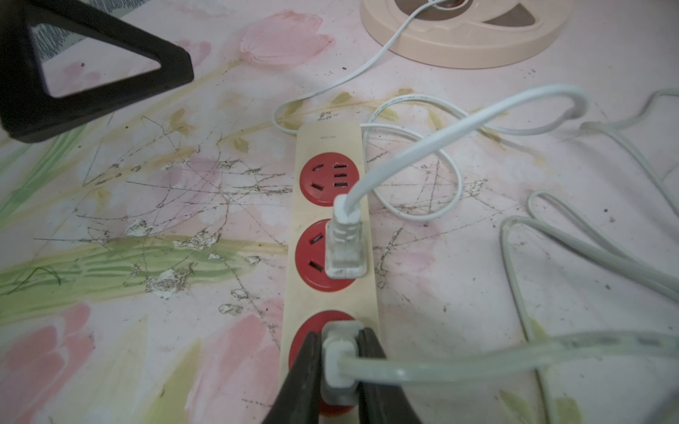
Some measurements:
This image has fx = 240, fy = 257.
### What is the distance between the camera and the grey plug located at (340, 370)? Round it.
3 inches

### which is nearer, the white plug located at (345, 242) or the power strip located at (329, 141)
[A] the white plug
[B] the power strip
A

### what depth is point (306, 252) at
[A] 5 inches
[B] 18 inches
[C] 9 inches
A

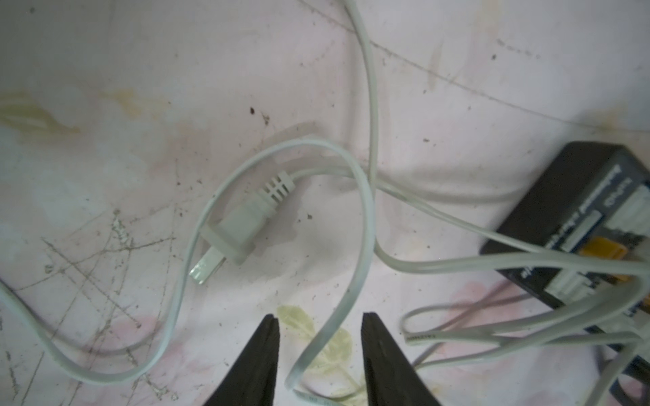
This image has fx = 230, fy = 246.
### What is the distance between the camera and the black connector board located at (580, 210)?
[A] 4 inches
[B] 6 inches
A

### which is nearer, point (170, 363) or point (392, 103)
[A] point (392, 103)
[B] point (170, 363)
A

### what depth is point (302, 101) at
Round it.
4 inches

